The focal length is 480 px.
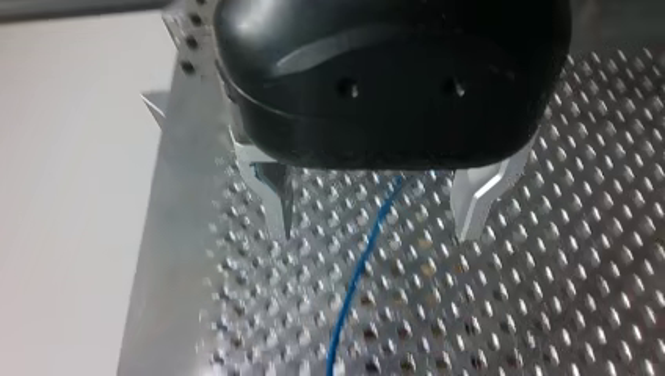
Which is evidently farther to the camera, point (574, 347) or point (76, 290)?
point (76, 290)

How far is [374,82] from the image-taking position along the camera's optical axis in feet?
0.271

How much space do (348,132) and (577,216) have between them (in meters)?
0.269

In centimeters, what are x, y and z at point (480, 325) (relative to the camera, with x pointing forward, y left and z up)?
(28.1, -8.5, -7.4)

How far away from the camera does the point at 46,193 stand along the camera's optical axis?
0.374 m

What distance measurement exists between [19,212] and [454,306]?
32.7cm

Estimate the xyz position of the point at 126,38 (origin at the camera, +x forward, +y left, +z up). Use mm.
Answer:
(476, 209, 159)

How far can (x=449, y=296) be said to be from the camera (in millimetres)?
289

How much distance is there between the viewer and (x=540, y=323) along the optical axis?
0.280 metres

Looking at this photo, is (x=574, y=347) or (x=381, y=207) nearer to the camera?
(x=574, y=347)

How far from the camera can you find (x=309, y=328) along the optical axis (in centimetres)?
28.6

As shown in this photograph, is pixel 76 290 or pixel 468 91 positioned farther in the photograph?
pixel 76 290

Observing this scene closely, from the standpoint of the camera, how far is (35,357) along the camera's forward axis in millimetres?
302

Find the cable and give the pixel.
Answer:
[358, 274]

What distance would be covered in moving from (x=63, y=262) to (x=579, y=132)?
380 millimetres

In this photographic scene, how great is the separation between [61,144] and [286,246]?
229mm

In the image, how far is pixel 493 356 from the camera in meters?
0.272

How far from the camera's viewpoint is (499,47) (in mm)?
78
